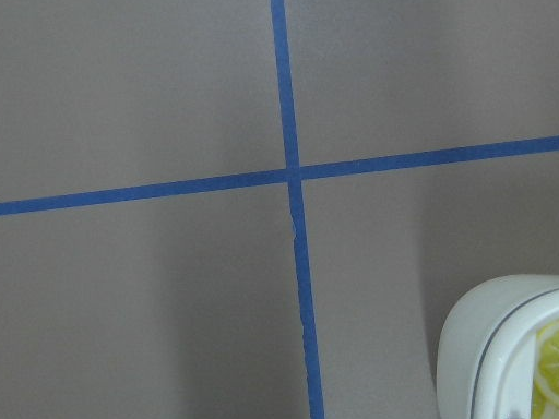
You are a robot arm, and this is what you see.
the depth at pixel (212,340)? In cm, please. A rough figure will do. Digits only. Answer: 37
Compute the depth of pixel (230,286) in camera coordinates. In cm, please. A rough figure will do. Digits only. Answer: 37
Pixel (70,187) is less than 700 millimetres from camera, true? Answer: yes
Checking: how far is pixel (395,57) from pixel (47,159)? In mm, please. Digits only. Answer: 276
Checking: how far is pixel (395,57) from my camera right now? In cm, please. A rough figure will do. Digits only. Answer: 36
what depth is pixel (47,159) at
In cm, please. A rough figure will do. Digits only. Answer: 39
